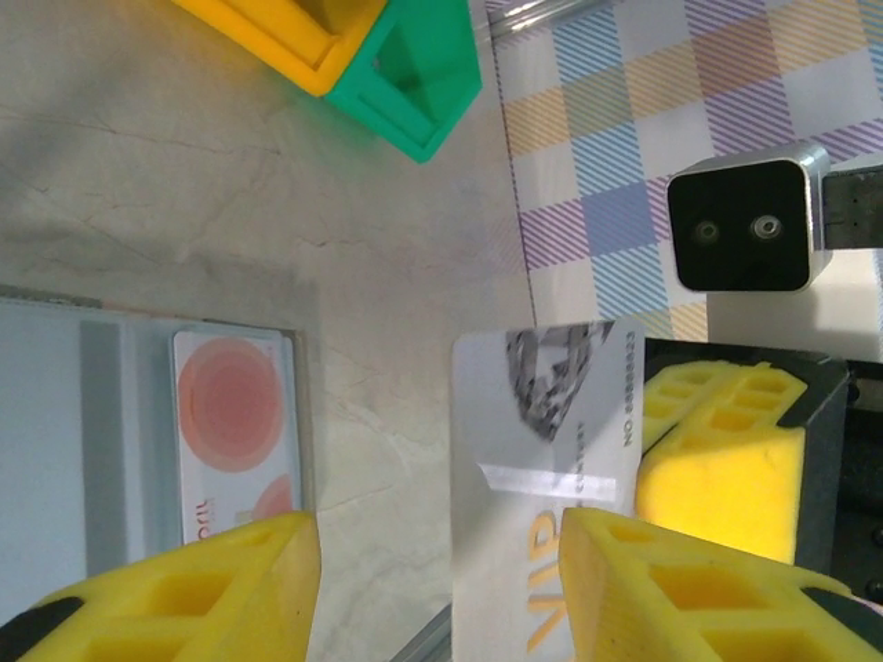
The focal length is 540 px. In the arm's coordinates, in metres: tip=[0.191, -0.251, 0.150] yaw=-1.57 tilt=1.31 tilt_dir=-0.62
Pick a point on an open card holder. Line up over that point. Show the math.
Open card holder: at (83, 414)
Spot straight below the gripper: (438, 537)
Gap right in the image ≈ 0.010 m (measured in the arm's xy plane; from this camera angle, the point appears left of the landing spot)
Gap up in the image ≈ 0.042 m
Image right, in the arm's axes = (cos(yaw), sin(yaw)) = (cos(-1.57), sin(-1.57)) = (0.001, -1.000)
Image up, in the arm's axes = (-sin(yaw), cos(yaw)) = (1.000, 0.001)
Move = gap right × image right + gap up × image up = 0.010 × (0.001, -1.000) + 0.042 × (1.000, 0.001) = (0.042, -0.010) m
Target = tip + move = (0.191, -0.251) + (0.042, -0.010) = (0.233, -0.261) m
Distance to move = √(0.042² + (-0.010)²) = 0.043 m
Lined up before the move (within 0.02 m)? 0.043 ≥ 0.02, so no
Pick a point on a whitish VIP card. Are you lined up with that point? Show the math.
Whitish VIP card: at (545, 442)
Spot straight below the gripper: (438, 537)
Gap right in the image ≈ 0.010 m
Gap up in the image ≈ 0.017 m
Image right, in the arm's axes = (cos(yaw), sin(yaw)) = (cos(-1.57), sin(-1.57)) = (0.001, -1.000)
Image up, in the arm's axes = (-sin(yaw), cos(yaw)) = (1.000, 0.001)
Move = gap right × image right + gap up × image up = 0.010 × (0.001, -1.000) + 0.017 × (1.000, 0.001) = (0.017, -0.010) m
Target = tip + move = (0.191, -0.251) + (0.017, -0.010) = (0.208, -0.261) m
Distance to move = √(0.017² + (-0.010)²) = 0.01972 m
Lined up (within 0.02 m)? 0.01972 < 0.02, so yes
